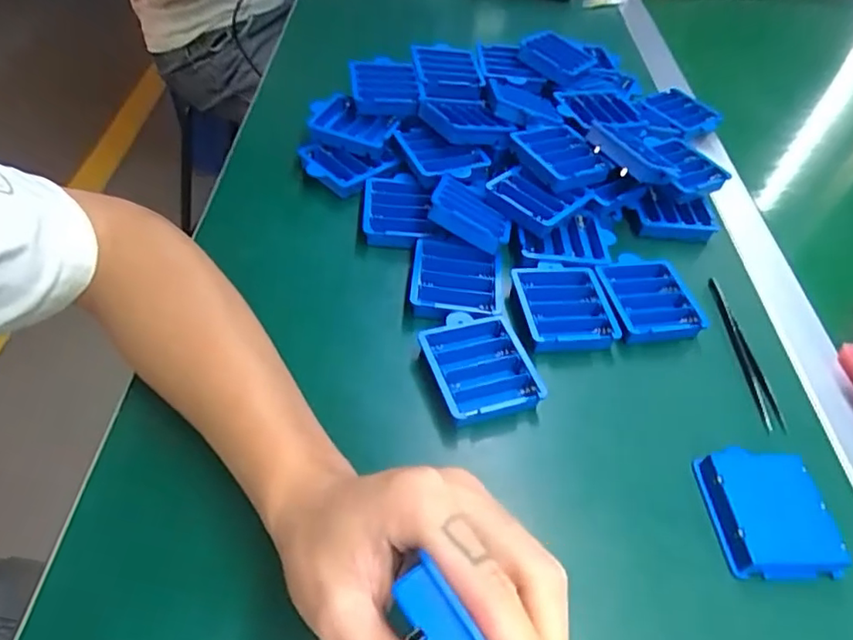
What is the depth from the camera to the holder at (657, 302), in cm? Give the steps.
Edges: (594, 268), (706, 326)
True size across the line of sight ≈ 9.5 cm
Apparent size = √((706 - 594)² + (326 - 268)²) = 126 px
Focal length ≈ 590 px
Depth = focal length × true size / apparent size = 590 × 9.5 / 126 = 44.5 cm
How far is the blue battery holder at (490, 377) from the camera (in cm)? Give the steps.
Edges: (460, 323), (503, 416)
True size across the line of sight ≈ 6.6 cm
Apparent size = √((503 - 460)² + (416 - 323)²) = 102 px
Depth = focal length × true size / apparent size = 590 × 6.6 / 102 = 38.2 cm
